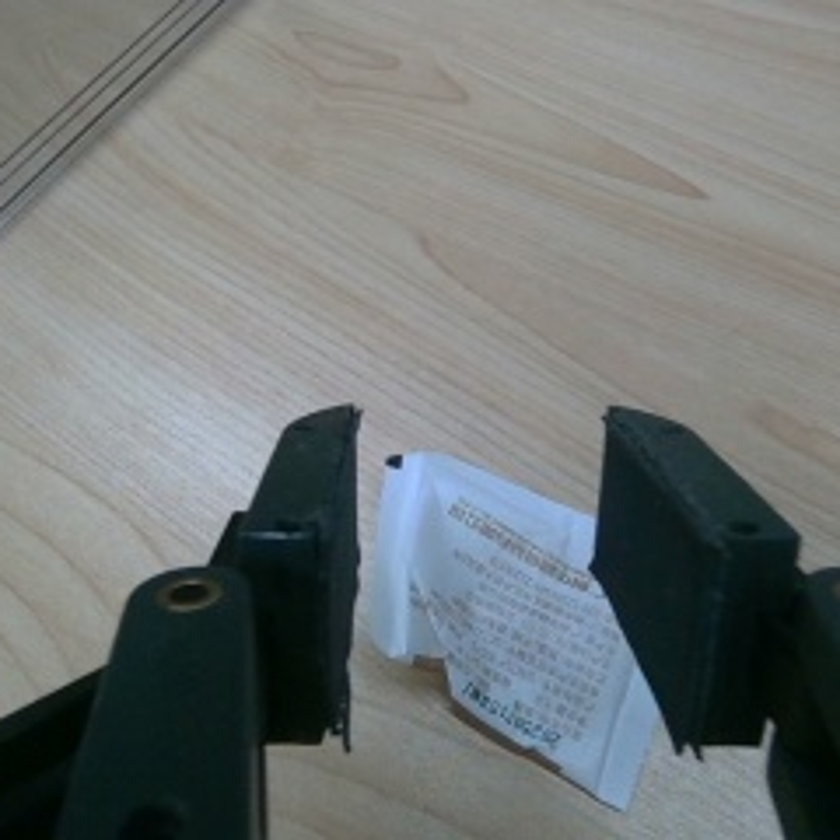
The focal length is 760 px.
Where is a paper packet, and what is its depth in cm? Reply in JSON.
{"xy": [484, 593], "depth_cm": 14.7}
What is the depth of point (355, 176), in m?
0.206
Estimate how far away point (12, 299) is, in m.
0.192
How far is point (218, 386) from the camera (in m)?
0.178
